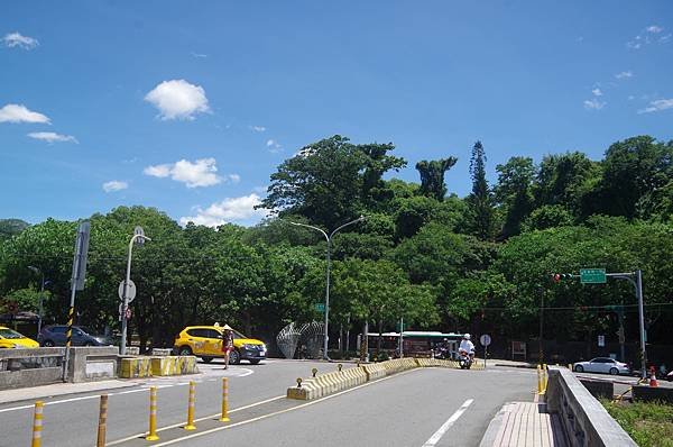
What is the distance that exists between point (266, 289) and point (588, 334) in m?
30.4

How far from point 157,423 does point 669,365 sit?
52518 mm

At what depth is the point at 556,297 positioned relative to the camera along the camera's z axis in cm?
5584

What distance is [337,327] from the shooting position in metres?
47.0

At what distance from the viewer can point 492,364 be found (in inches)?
2018

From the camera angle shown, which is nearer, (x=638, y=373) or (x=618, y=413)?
(x=618, y=413)

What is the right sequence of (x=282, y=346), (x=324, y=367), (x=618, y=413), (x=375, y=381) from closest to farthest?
(x=618, y=413) → (x=375, y=381) → (x=324, y=367) → (x=282, y=346)

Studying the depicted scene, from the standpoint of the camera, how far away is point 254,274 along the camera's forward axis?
160ft

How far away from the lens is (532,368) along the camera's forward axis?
47.2 meters

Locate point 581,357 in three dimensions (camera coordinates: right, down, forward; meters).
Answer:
(22.34, 12.22, 57.03)

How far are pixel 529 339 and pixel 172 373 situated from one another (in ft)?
149

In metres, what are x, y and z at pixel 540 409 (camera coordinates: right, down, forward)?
(5.02, 4.58, 15.42)

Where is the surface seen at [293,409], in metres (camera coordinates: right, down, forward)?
(-1.01, 4.35, 14.66)

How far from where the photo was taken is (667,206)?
222ft

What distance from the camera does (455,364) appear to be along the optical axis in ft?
120

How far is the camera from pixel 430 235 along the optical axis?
69562 mm

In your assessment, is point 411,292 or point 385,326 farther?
point 385,326

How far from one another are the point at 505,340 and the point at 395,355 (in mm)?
20238

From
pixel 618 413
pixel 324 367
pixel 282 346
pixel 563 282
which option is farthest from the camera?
pixel 563 282

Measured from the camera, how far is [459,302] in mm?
62000

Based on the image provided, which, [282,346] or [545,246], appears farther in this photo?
[545,246]

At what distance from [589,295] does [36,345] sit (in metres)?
44.0

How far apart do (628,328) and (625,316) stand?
2.90 metres
